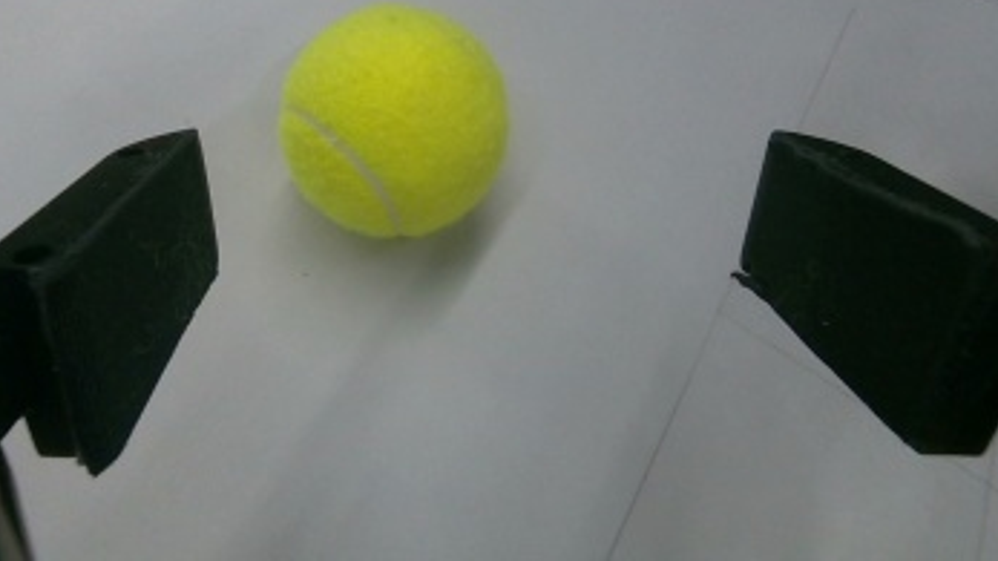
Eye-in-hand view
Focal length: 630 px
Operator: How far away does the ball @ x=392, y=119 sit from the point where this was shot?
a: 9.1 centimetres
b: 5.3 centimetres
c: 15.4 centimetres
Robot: c
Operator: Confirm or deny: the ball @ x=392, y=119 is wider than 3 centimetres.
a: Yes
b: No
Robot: a
